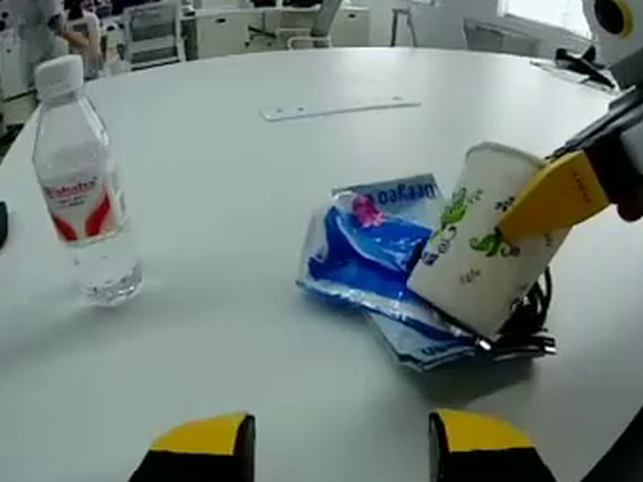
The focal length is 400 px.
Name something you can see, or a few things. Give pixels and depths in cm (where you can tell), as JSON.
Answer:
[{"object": "clear water bottle", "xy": [86, 188]}, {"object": "white round table", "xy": [295, 169], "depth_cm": 45.0}, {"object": "white paper cup", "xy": [477, 248], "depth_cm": 16.6}, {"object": "blue snack packet", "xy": [364, 263], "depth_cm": 28.3}, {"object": "white strip", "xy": [352, 104], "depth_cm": 65.9}]

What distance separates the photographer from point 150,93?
73.6 centimetres

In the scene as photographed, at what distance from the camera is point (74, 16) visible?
198.4 cm

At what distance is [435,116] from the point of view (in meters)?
0.636

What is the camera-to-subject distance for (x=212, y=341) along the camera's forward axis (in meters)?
0.250

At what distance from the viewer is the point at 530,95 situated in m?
0.853

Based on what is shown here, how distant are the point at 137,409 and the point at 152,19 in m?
3.140

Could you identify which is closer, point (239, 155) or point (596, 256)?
point (596, 256)

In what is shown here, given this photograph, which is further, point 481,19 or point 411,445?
point 481,19

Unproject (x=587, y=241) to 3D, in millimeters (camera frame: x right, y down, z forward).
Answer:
(277, 0, 351)

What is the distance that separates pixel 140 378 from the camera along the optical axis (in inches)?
8.70

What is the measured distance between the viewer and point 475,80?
91.7cm

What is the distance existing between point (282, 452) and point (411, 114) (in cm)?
57.3

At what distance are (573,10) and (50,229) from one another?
3.091 meters

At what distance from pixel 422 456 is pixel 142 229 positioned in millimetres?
302

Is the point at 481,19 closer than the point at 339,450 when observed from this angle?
No

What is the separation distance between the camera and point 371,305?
0.256m

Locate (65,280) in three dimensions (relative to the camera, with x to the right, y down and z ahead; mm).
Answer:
(-218, 33, 287)
